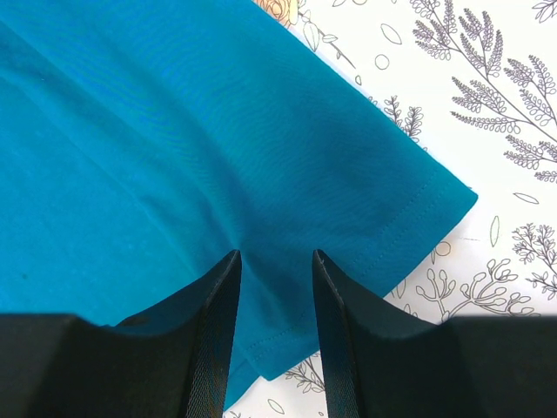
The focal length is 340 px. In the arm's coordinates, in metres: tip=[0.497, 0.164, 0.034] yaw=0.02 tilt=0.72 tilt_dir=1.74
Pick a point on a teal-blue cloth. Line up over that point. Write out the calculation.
Teal-blue cloth: pixel (177, 134)
Going straight down, the gripper lands at: (280, 248)
Offset right in the image ≈ -0.047 m
Offset up in the image ≈ 0.053 m
Image right, in the arm's axes = (cos(yaw), sin(yaw)) = (cos(0.02), sin(0.02)) = (1.000, 0.020)
Image up, in the arm's axes = (-sin(yaw), cos(yaw)) = (-0.020, 1.000)
Move = offset right × image right + offset up × image up = -0.047 × (1.000, 0.020) + 0.053 × (-0.020, 1.000) = (-0.048, 0.052) m
Target = tip + move = (0.497, 0.164) + (-0.048, 0.052) = (0.449, 0.216) m
Distance to move = √((-0.048)² + 0.052²) = 0.071 m
Lined up to begin with (within 0.02 m)? 0.071 ≥ 0.02, so no
